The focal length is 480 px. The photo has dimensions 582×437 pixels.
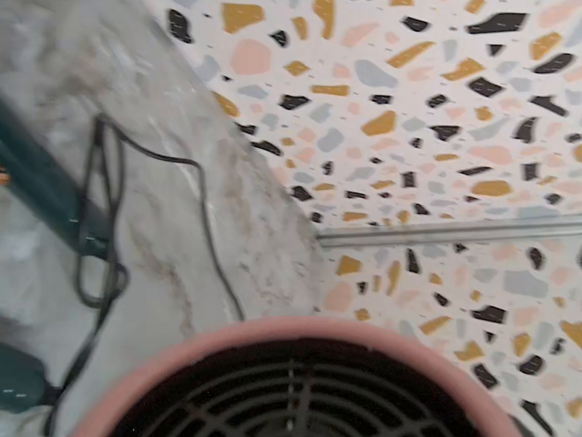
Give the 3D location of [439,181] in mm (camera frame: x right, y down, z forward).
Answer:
(243, -58, 771)

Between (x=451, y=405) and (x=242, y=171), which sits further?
(x=242, y=171)

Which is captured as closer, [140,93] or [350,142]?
[140,93]

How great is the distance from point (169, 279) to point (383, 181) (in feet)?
1.435

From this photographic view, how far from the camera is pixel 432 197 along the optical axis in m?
0.826

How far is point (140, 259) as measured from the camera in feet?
1.436

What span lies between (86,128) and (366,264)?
0.689 m

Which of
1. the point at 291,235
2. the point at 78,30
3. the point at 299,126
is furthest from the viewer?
the point at 291,235

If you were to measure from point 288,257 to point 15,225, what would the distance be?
47.9 centimetres

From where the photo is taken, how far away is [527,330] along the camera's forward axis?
2.745 feet

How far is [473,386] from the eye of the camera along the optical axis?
0.078 metres

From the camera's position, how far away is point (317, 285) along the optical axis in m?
0.889

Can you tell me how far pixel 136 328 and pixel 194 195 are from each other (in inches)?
5.81

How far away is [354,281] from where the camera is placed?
97.2 centimetres

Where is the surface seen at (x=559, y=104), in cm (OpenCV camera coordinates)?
(33.5, -13.4, 57.9)

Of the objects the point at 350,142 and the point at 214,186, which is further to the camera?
the point at 350,142

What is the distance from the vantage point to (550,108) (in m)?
0.585

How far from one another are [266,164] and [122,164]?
0.302 metres

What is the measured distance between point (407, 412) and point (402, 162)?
2.224 ft

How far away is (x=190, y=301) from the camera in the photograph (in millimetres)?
509

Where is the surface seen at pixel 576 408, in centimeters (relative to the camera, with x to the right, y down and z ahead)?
(45.4, 27.7, 77.8)

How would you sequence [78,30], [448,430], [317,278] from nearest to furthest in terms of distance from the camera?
[448,430], [78,30], [317,278]

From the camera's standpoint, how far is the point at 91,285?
38.6 cm
